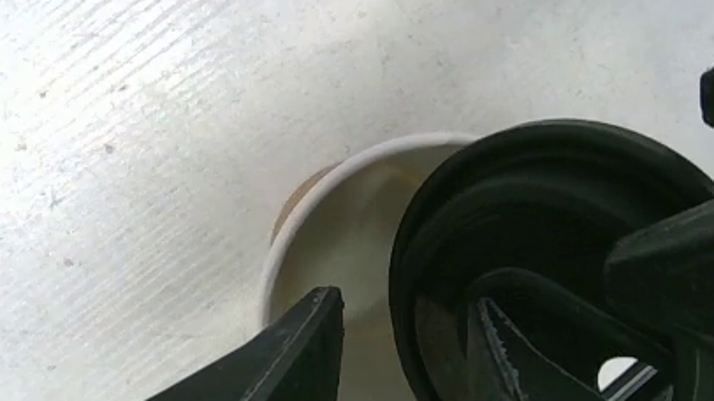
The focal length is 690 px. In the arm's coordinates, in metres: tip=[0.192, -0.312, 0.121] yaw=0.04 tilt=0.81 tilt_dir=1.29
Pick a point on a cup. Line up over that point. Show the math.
Cup: pixel (336, 226)
Spot straight below the gripper: (396, 303)
Error right in the image ≈ -0.009 m
Error up in the image ≈ 0.015 m
Image right, in the arm's axes = (cos(yaw), sin(yaw)) = (cos(0.04), sin(0.04)) = (0.999, 0.040)
Image up, in the arm's axes = (-sin(yaw), cos(yaw)) = (-0.040, 0.999)
Move = error right * image right + error up * image up = -0.009 * (0.999, 0.040) + 0.015 * (-0.040, 0.999) = (-0.010, 0.015) m
Target = tip + move = (0.192, -0.312) + (-0.010, 0.015) = (0.182, -0.297) m
Distance to move = sqrt((-0.010)^2 + 0.015^2) = 0.018 m
Lined up already (within 0.02 m)? 0.018 < 0.02, so yes
